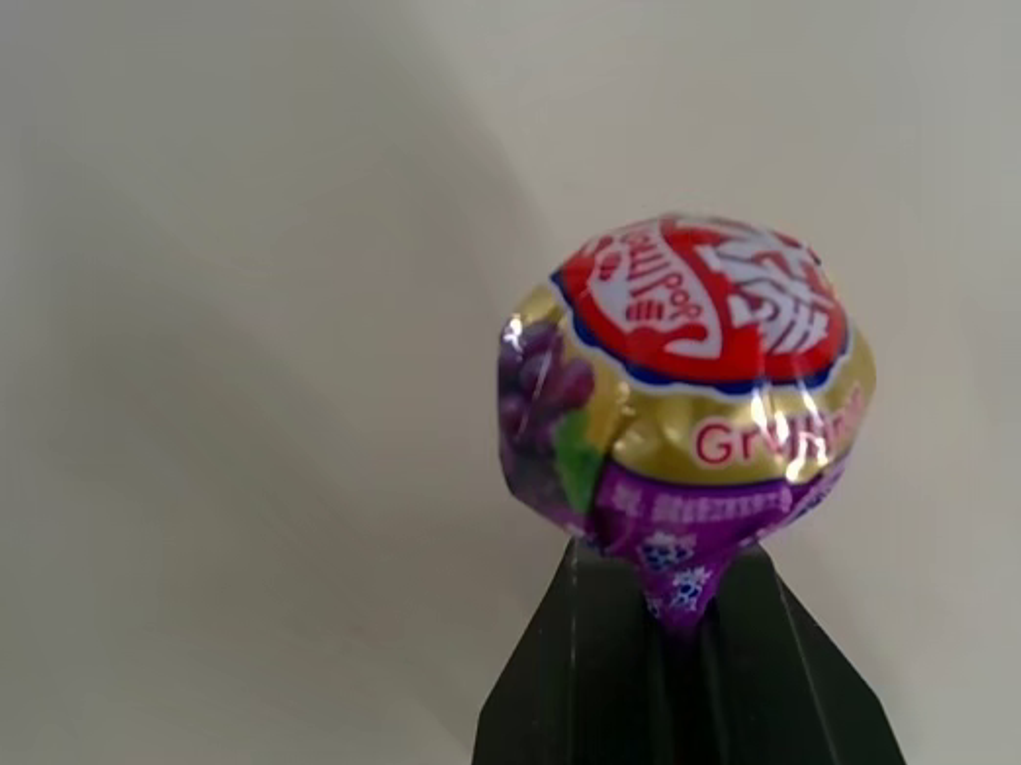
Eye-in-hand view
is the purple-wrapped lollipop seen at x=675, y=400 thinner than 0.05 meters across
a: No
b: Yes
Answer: b
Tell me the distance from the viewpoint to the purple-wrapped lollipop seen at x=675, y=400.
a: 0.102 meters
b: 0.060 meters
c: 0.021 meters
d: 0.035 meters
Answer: b
